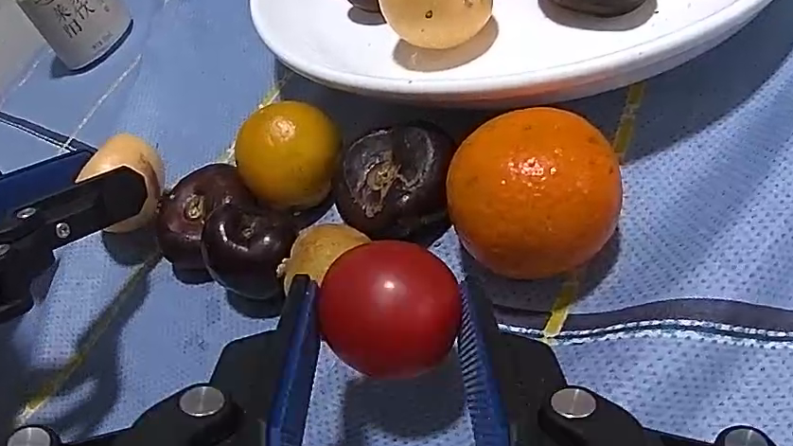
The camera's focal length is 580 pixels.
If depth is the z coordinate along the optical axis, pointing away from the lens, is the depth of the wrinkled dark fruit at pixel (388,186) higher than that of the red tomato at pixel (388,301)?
Yes
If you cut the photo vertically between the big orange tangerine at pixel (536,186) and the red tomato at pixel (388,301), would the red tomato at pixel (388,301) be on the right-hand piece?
No
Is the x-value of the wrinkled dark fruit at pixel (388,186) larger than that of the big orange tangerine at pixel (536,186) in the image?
No
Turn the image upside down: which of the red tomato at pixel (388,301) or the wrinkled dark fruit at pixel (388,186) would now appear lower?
The wrinkled dark fruit
